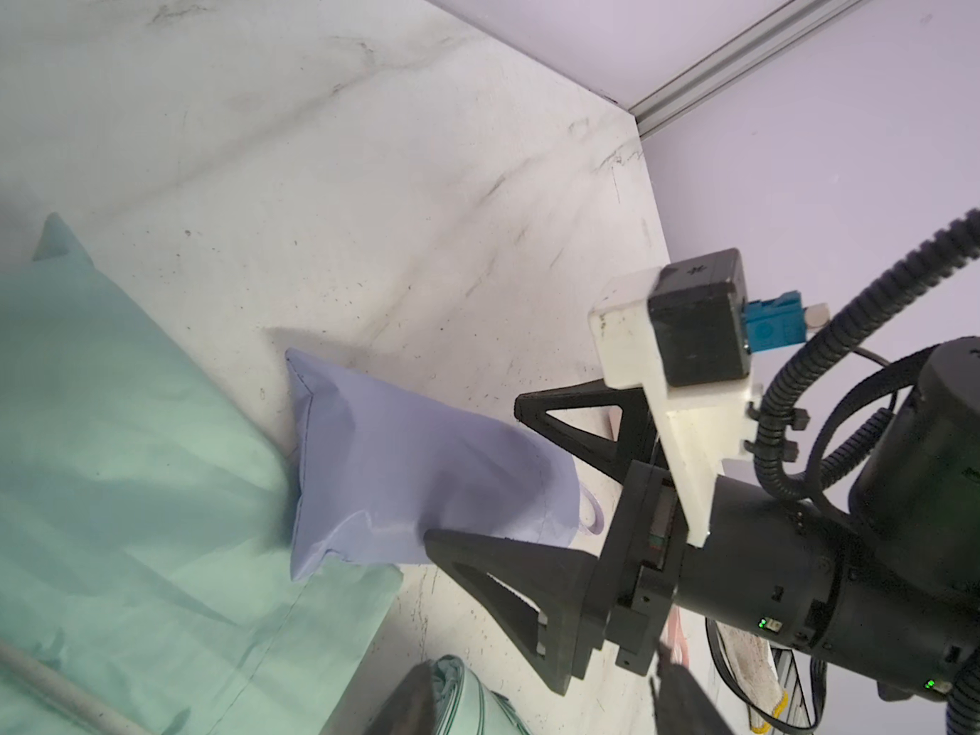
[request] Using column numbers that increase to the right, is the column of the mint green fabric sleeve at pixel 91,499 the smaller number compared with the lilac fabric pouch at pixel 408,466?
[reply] yes
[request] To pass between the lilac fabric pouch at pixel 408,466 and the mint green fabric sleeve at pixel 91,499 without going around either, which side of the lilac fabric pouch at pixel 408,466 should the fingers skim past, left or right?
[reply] left
